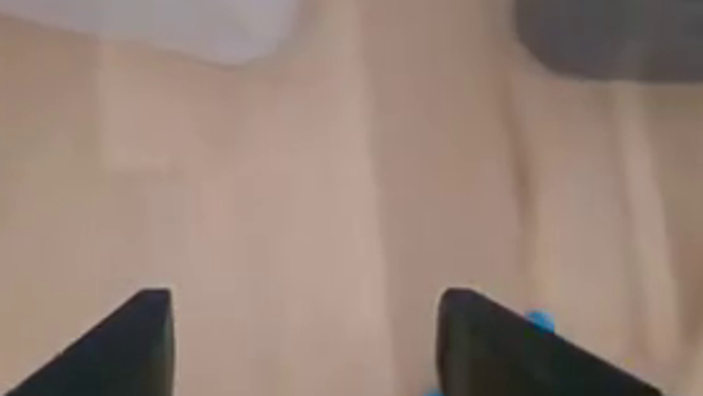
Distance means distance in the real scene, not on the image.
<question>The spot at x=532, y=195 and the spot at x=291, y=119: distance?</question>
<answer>8.7 cm</answer>
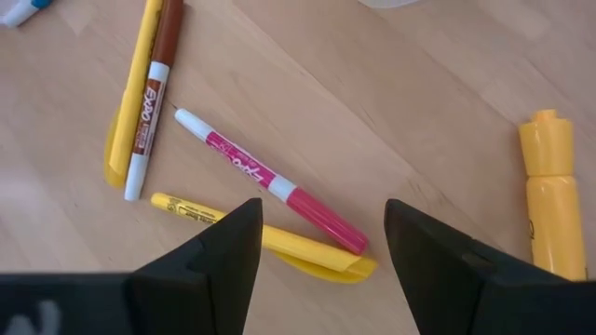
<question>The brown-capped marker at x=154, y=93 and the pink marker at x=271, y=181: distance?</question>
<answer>9.8 cm</answer>
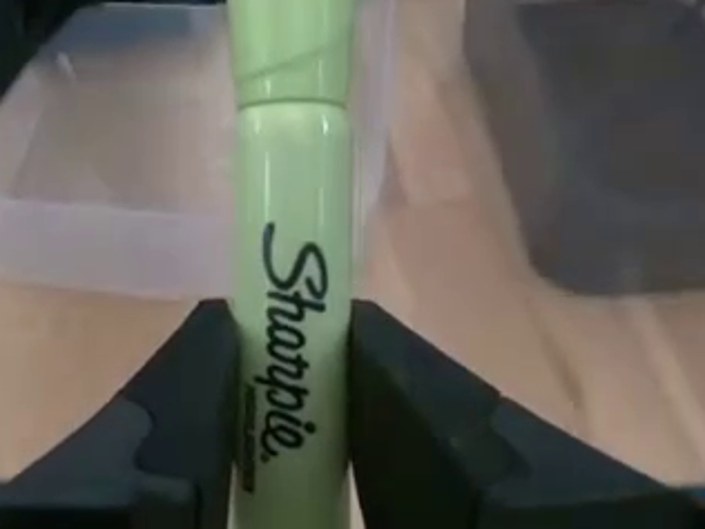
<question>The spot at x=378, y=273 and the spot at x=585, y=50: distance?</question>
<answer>17.6 cm</answer>
